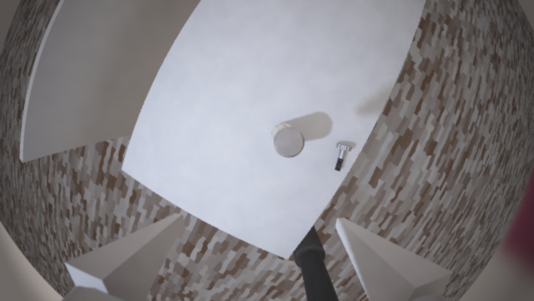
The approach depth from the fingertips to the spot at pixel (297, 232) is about 14.2 inches.
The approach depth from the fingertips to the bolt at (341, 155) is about 12.9 inches.
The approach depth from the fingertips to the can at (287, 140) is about 8.6 inches.
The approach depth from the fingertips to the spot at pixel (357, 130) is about 13.8 inches.
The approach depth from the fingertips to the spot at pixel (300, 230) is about 14.2 inches.
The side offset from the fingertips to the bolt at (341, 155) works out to 7.2 inches right.
